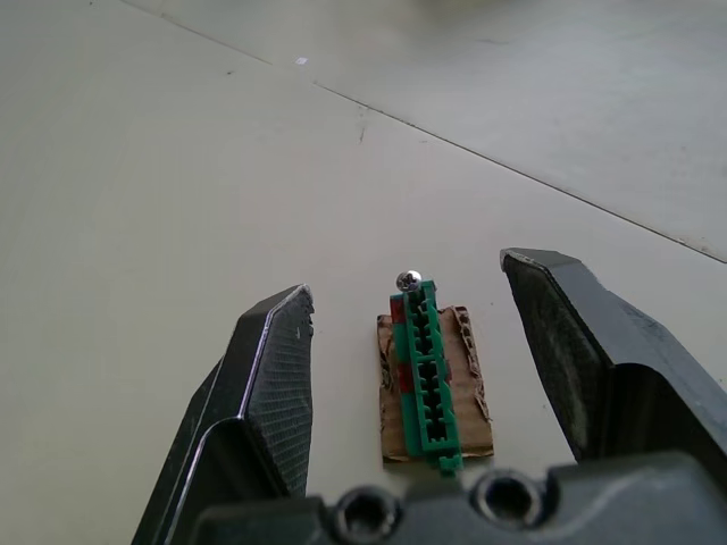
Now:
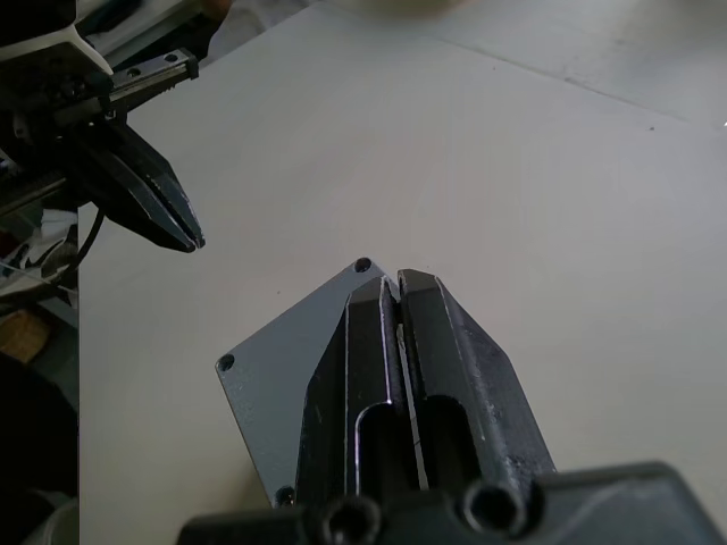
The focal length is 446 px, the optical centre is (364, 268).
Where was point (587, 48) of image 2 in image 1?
out of view
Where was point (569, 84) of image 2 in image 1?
out of view
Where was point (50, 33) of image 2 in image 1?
out of view
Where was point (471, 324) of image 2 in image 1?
on the gripper
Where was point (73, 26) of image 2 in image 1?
out of view
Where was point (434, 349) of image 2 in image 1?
on the gripper
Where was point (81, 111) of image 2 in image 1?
out of view
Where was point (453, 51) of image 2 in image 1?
out of view
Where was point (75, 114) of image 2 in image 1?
out of view
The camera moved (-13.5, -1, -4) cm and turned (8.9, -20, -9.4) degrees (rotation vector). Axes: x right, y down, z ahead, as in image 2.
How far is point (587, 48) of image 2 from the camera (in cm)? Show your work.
Match in image 1: out of view, so can't triangulate
Estimated depth ≈ 35.4 cm
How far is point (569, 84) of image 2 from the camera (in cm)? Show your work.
Match in image 1: out of view, so can't triangulate
Estimated depth ≈ 33.0 cm
